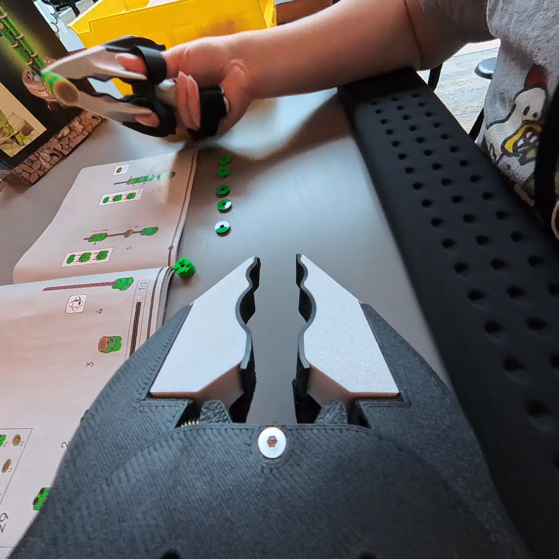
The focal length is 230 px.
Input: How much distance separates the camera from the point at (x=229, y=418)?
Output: 57mm
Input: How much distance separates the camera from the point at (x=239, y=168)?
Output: 289mm
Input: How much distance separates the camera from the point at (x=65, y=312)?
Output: 200mm
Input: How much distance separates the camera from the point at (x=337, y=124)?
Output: 305mm
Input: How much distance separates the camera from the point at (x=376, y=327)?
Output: 84mm
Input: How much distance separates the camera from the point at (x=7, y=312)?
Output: 205mm
